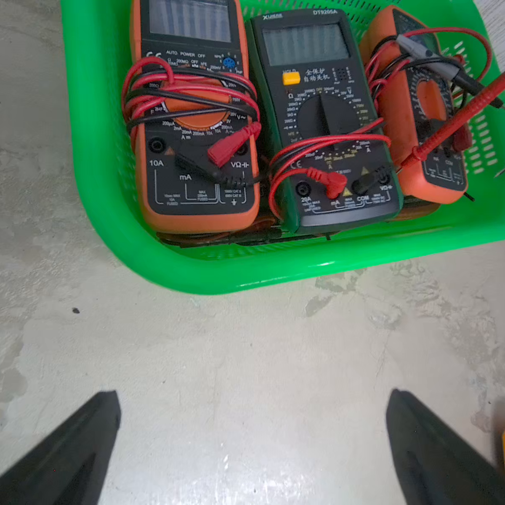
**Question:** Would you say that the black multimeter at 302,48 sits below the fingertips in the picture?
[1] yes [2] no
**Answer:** 2

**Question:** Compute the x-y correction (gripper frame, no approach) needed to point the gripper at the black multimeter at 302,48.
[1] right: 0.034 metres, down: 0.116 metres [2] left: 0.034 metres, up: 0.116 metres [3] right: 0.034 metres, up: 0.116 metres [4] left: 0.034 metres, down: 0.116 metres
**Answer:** 3

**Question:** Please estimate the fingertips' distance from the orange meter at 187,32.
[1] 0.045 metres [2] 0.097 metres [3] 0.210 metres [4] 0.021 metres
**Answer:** 3

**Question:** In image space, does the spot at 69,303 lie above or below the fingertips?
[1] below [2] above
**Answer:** 2

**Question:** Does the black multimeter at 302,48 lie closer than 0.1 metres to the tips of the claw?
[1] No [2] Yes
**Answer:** 1

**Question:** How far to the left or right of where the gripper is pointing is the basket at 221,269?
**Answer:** Left: 0.019 metres

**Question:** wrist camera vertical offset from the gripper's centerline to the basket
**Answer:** Up: 0.010 metres

